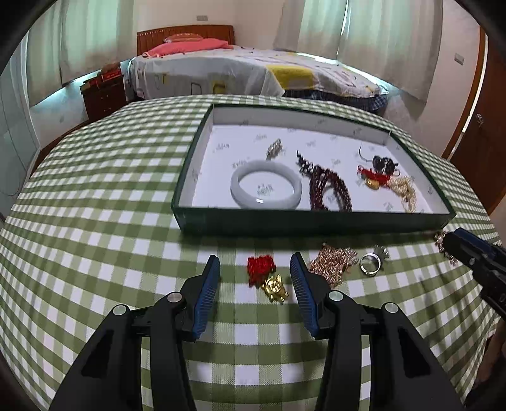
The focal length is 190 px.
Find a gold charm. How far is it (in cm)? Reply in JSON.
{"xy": [273, 287], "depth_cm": 12.5}
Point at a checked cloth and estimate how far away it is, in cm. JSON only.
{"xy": [92, 237], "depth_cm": 13.5}
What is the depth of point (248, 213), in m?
0.128
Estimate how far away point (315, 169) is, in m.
0.202
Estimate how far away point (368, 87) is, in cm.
97.6
